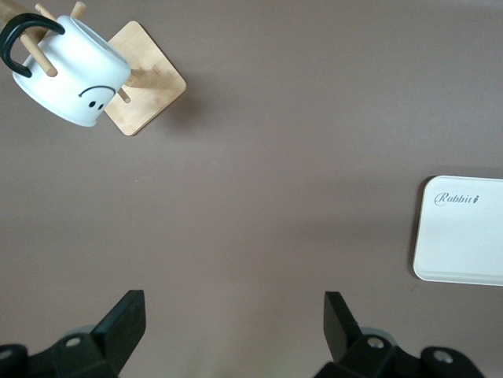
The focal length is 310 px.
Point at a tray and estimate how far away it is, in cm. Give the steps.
Location: (463, 233)
Endpoints: (457, 283), (464, 176)
Span in the image = sqrt((464 - 457)**2 + (283 - 176)**2) = 107 px
Real span ~ 22.4 cm
Depth = focal length * real span / span in the image = 310 * 22.4 / 107 = 64.9 cm
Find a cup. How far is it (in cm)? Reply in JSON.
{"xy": [75, 75], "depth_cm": 32.2}
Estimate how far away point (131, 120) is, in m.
0.60
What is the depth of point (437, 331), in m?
0.66
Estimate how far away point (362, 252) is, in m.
0.64
